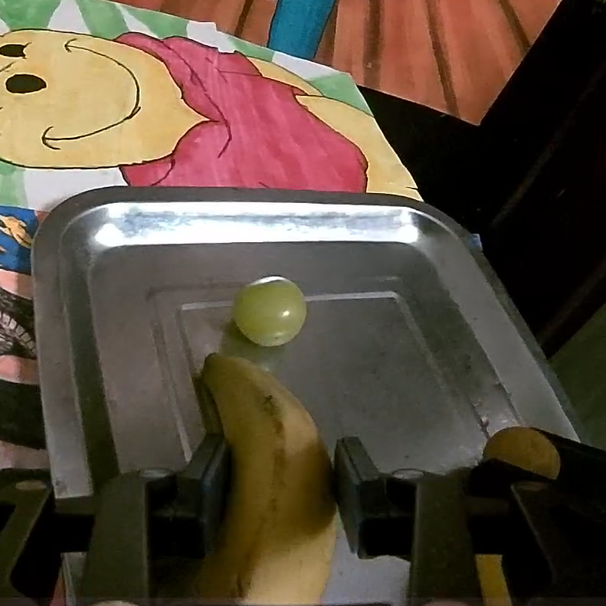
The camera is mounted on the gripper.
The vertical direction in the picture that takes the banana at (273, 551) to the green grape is up.
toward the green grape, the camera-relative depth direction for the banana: farther
